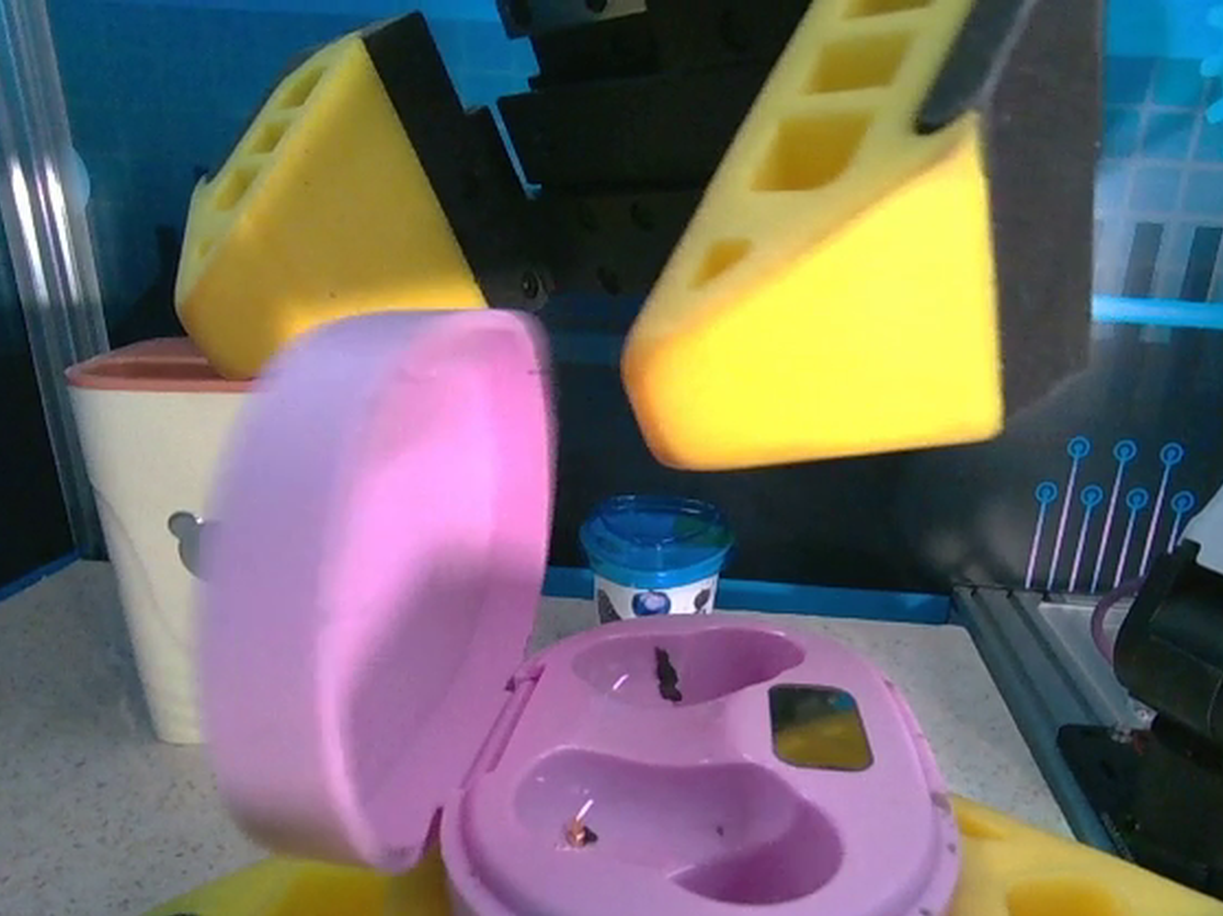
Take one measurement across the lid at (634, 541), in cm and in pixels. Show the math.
Real span ~ 8.8 cm
Endpoints: (581, 541), (730, 541)
Span in pixels = 730 - 581 = 149 px
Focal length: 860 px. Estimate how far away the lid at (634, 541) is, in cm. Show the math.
Distance = focal length * real span / span in pixels = 860 * 8.8 / 149 = 50.8 cm
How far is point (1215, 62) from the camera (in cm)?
57.9
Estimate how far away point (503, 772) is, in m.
0.066
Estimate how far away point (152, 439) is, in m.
0.398
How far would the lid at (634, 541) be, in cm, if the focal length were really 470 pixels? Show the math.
Distance = focal length * real span / span in pixels = 470 * 8.8 / 149 = 27.8 cm
